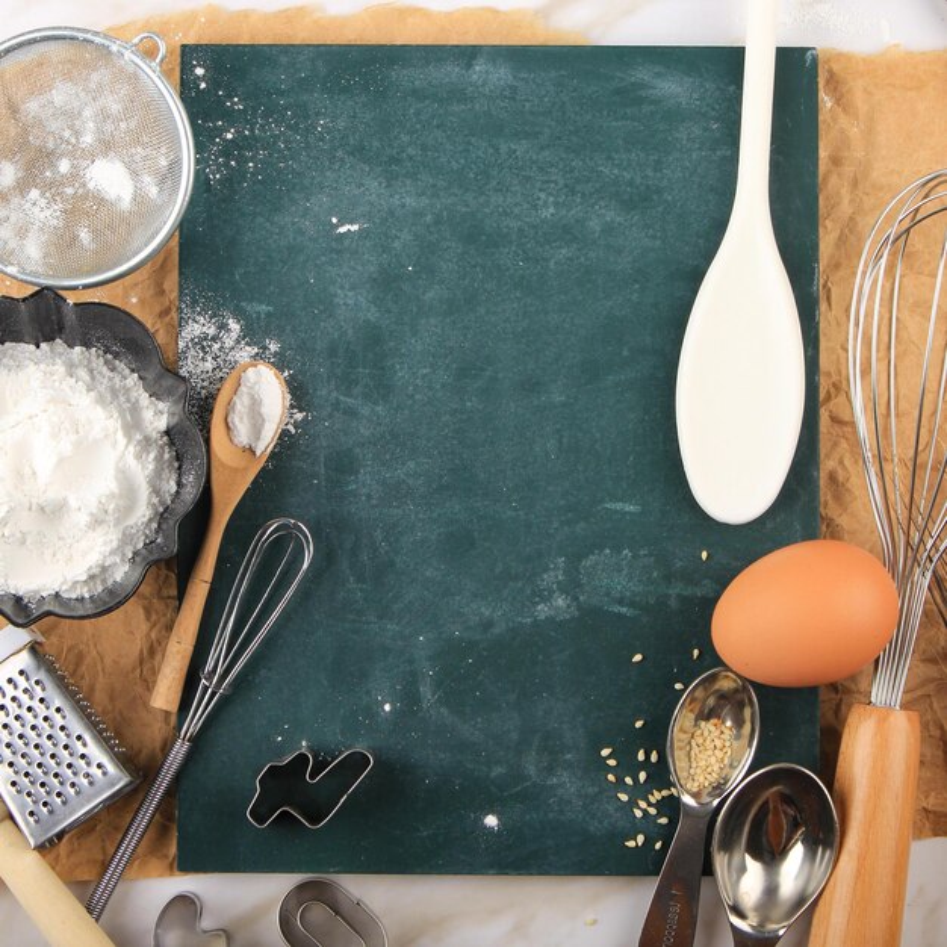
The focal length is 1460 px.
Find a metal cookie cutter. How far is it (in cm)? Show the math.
Position in the image: (307, 787)
Opposite edges: (247, 810), (374, 763)
Span in pixels = sqrt((374 - 247)^2 + (810 - 763)^2) = 135 px
True span: about 4.3 cm
Depth = focal length * true span / span in pixels = 1460 * 4.3 / 135 = 46.5 cm
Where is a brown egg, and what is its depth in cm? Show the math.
Position in the image: (805, 614)
Opposite edges: (714, 640), (896, 590)
Span in pixels = sqrt((896 - 714)^2 + (640 - 590)^2) = 189 px
True span: about 5.5 cm
Depth = focal length * true span / span in pixels = 1460 * 5.5 / 189 = 42.5 cm
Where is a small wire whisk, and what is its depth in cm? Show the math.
Position in the image: (220, 672)
Opposite edges: (93, 914), (295, 521)
Span in pixels = sqrt((295 - 93)^2 + (914 - 521)^2) = 442 px
True span: about 14.1 cm
Depth = focal length * true span / span in pixels = 1460 * 14.1 / 442 = 46.6 cm
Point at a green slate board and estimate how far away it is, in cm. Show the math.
Position in the image: (481, 433)
Opposite edges: (457, 869), (499, 52)
Span in pixels = sqrt((499 - 457)^2 + (869 - 52)^2) = 818 px
True span: about 26.3 cm
Depth = focal length * true span / span in pixels = 1460 * 26.3 / 818 = 46.9 cm
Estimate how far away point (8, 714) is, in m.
0.448
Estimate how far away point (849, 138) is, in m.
0.480
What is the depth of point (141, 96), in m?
0.462
